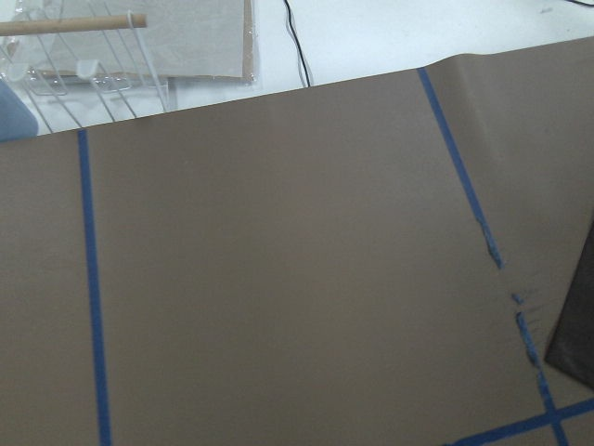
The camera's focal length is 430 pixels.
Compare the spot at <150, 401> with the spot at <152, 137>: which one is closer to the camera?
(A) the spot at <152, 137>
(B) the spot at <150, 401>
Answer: B
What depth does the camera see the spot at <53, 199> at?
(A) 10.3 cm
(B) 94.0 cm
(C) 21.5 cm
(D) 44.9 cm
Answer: D
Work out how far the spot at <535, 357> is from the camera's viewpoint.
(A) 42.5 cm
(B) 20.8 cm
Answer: A
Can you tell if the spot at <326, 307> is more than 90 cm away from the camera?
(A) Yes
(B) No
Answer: B
